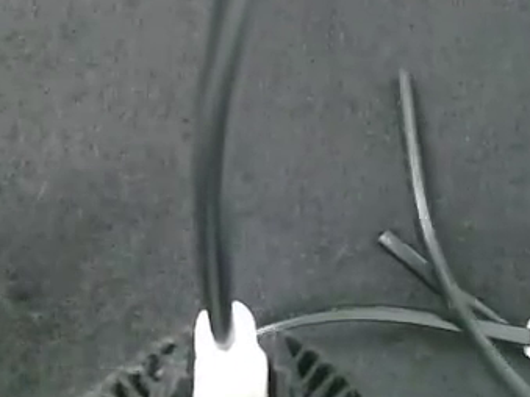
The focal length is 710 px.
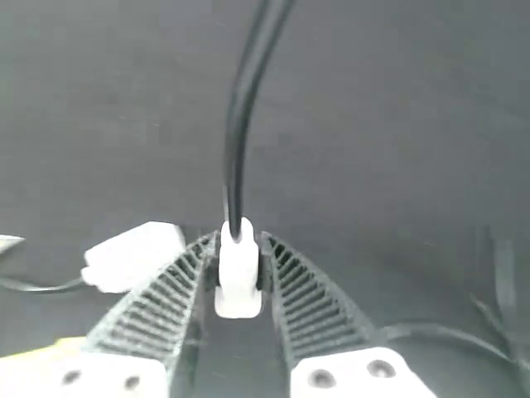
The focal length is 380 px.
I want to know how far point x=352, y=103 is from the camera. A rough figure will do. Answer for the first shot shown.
around 21 cm
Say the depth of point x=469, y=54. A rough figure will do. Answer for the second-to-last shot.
around 22 cm
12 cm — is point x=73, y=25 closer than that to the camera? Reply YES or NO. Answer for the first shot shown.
NO
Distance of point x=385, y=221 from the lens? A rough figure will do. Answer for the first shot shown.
around 21 cm
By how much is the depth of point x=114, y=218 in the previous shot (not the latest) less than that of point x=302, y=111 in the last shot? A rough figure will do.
5 cm
